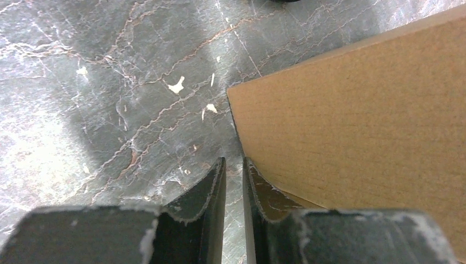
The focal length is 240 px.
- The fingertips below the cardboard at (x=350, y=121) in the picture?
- Yes.
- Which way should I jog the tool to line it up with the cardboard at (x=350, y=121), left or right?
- Going by the photo, right.
